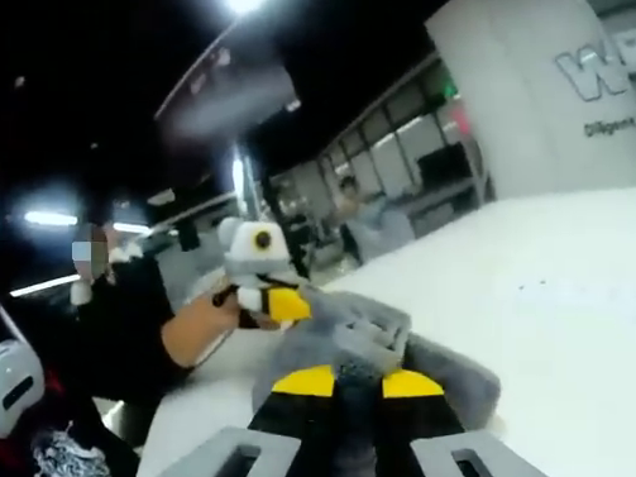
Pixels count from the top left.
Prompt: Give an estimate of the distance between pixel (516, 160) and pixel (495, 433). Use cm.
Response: 267.5 centimeters

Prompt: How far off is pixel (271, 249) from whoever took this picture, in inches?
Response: 13.4 inches

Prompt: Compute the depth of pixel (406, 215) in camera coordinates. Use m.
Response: 2.126 meters

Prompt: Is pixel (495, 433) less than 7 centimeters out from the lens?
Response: nope

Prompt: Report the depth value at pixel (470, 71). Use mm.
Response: 1972 millimeters

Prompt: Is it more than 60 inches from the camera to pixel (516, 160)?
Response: yep

